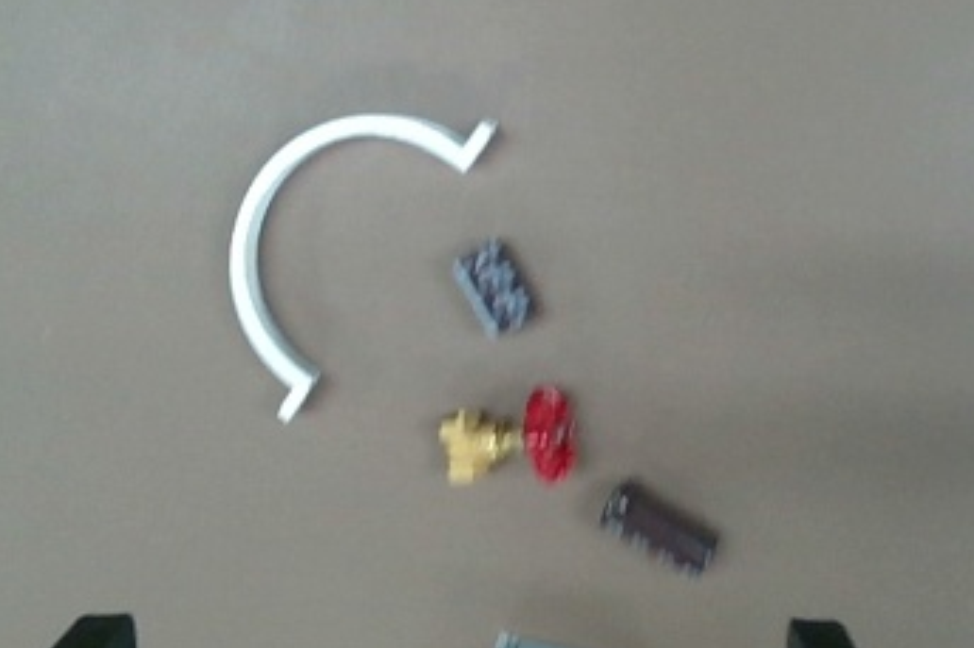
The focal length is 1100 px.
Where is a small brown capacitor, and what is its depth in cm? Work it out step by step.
Location: (661, 530)
Endpoints: (610, 497), (712, 560)
Span in the image = √((712 − 610)² + (560 − 497)²) = 120 px
Real span ≈ 6.6 cm
Depth = focal length × real span / span in the image = 1100 × 6.6 / 120 = 60.5 cm
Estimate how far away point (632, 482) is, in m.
0.63
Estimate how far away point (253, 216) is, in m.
0.61
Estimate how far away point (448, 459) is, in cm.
63.6
